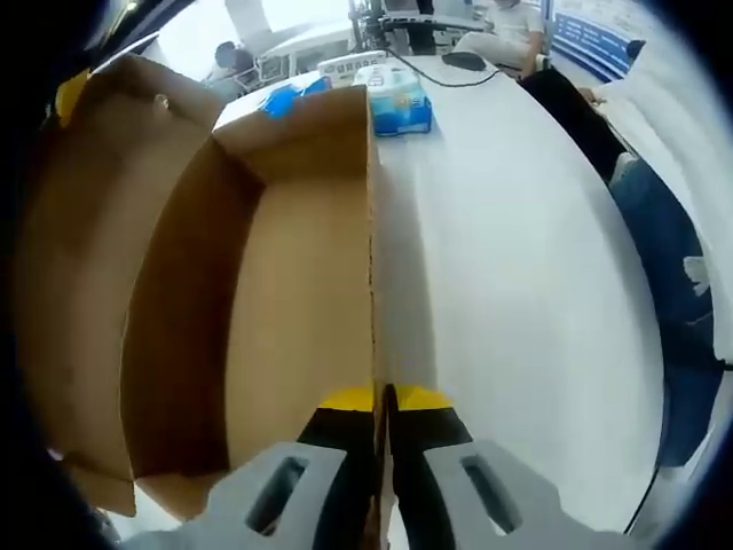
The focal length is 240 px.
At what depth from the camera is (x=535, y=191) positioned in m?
0.189

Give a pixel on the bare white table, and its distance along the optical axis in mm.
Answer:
(517, 298), 152 mm

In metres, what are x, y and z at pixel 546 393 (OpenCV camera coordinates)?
(0.115, 0.080, 0.121)

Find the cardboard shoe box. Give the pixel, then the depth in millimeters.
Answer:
[286, 298], 175 millimeters

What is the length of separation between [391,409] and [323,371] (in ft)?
0.253

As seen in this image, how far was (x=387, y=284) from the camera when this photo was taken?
0.170 metres

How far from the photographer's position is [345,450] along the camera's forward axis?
59 mm

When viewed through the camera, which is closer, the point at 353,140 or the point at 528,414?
the point at 528,414

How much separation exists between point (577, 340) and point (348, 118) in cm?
25.5

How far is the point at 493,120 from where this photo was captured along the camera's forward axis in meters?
0.245

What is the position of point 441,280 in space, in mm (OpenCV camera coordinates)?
(44, 2, 166)

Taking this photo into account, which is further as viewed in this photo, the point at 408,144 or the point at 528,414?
the point at 408,144

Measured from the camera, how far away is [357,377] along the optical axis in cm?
14.6

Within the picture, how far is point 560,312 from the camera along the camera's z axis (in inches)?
5.59

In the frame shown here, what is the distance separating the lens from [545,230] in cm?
17.1

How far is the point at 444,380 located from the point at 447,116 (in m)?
0.302

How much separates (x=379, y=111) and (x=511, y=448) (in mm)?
317

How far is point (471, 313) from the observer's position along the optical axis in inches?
6.04

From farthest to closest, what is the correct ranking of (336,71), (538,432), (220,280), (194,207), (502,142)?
(336,71), (502,142), (220,280), (194,207), (538,432)
